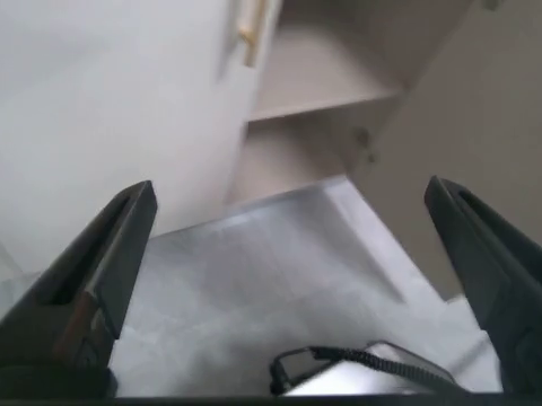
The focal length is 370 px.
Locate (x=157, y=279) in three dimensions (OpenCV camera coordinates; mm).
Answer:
(-257, 172, 825)

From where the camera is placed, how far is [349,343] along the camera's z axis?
2.861 ft

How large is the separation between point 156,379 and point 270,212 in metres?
0.477

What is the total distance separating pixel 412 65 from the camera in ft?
2.343

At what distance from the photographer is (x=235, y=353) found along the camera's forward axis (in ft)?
2.606

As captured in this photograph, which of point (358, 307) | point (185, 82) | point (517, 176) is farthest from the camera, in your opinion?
point (358, 307)

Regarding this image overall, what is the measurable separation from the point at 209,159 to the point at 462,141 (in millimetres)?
469

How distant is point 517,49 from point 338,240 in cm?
59.3

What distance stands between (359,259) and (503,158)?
45.4 centimetres

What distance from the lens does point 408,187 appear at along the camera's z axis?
0.839m

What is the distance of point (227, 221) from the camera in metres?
0.940

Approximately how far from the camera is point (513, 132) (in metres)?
0.615

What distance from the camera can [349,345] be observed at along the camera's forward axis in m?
0.870

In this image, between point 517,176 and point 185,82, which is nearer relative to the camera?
point 185,82

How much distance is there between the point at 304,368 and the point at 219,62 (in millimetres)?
493

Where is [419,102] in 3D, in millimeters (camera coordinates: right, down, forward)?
(290, -198, 724)

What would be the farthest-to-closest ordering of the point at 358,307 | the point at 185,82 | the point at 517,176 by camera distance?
1. the point at 358,307
2. the point at 517,176
3. the point at 185,82

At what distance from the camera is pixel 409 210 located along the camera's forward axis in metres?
0.864

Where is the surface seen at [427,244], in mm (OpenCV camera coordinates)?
(368, 97, 870)

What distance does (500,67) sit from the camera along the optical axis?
58.6 cm

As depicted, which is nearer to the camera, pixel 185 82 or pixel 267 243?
pixel 185 82

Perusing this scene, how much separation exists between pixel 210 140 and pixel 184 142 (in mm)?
45

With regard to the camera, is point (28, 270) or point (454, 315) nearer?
point (28, 270)
